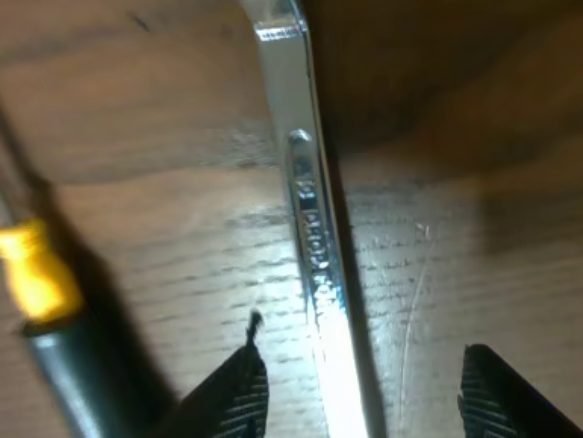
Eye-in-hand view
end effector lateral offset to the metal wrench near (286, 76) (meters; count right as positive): -0.016
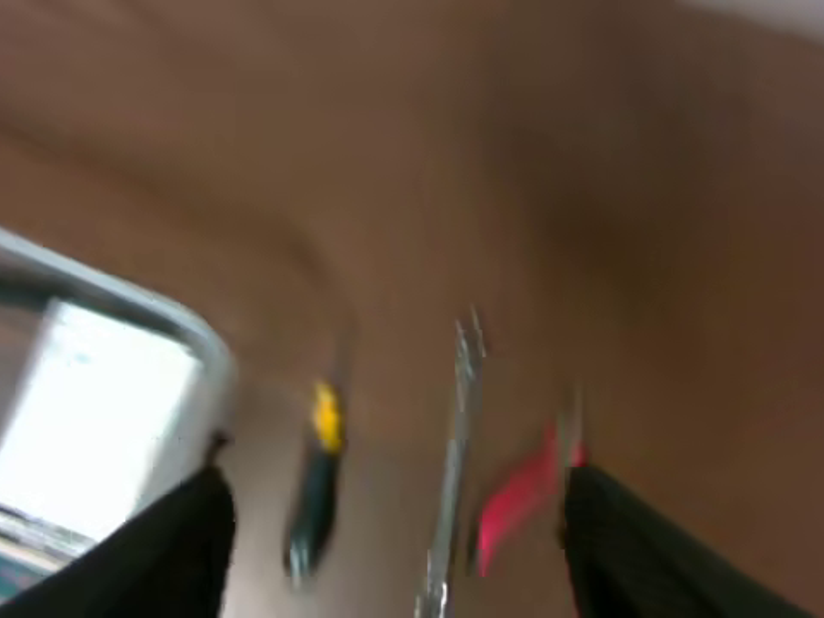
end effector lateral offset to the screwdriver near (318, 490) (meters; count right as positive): -0.045
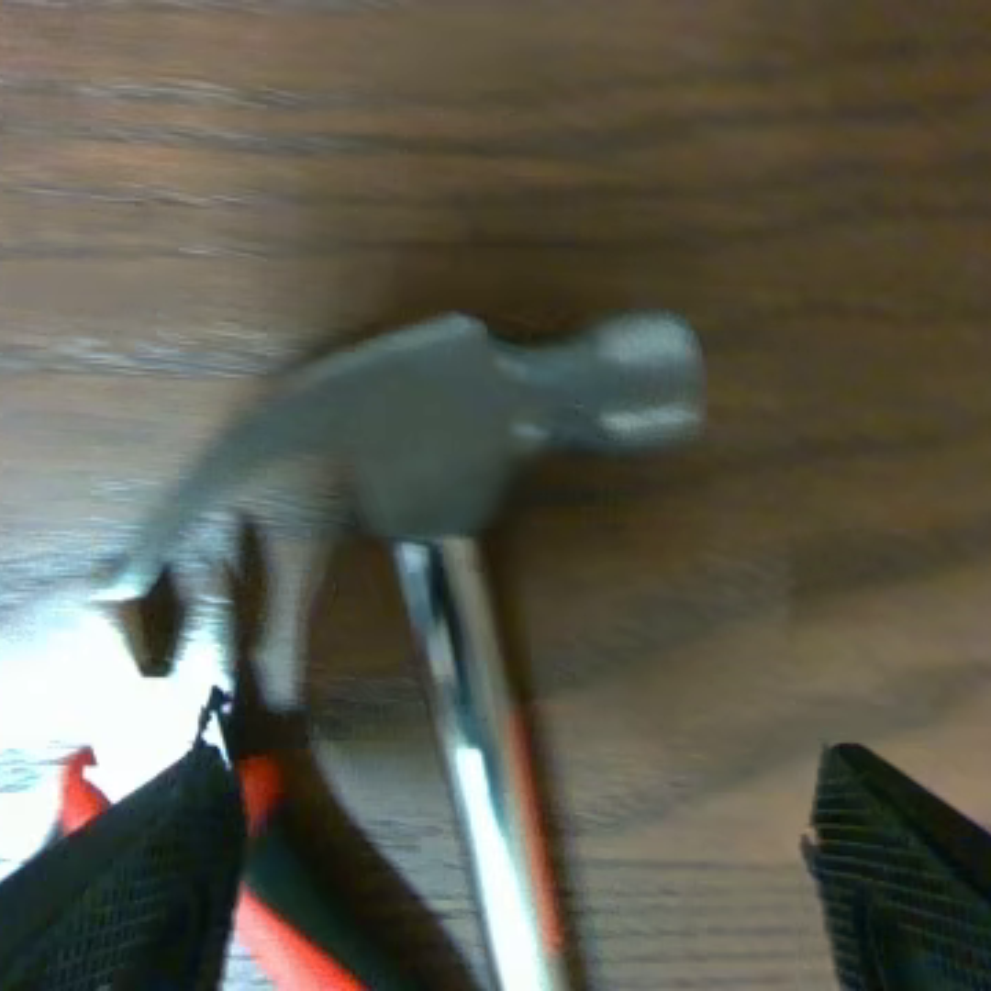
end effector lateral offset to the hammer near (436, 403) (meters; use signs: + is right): -0.011
